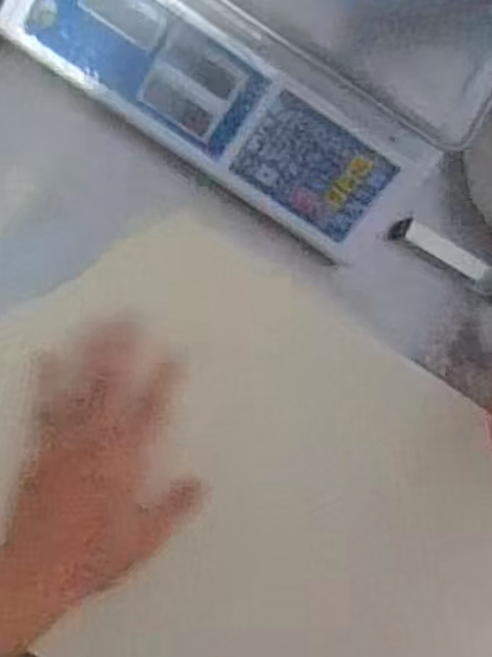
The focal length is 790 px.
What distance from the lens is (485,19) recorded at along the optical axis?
58.7 centimetres

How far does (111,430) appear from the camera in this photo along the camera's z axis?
1.823 ft

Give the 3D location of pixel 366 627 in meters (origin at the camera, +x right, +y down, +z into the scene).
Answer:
(0.101, 0.253, 0.703)

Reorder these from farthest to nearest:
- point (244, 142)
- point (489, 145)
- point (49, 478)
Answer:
point (489, 145) → point (244, 142) → point (49, 478)

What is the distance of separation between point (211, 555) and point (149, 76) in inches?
15.90

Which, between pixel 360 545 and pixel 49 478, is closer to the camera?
pixel 49 478

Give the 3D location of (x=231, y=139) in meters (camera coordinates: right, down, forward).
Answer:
(-0.011, -0.145, 0.600)

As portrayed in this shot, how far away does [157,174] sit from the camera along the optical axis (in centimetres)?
64.8

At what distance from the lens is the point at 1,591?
49.6 centimetres

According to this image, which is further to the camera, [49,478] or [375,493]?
[375,493]

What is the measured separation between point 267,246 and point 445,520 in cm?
27.7

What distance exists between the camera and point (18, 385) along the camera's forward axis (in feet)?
1.851

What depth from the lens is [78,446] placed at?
0.546 m

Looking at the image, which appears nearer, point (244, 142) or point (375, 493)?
point (244, 142)

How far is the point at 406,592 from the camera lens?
70.3cm

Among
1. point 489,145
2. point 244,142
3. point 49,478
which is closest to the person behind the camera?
point 49,478

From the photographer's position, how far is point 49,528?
522 millimetres

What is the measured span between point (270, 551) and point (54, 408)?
264mm

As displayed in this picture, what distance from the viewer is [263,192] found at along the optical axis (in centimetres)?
62.3

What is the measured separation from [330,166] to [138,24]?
177mm

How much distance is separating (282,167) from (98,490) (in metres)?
0.272

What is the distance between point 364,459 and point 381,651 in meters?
0.158

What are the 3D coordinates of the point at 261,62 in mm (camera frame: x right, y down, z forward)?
(12, -193, 564)
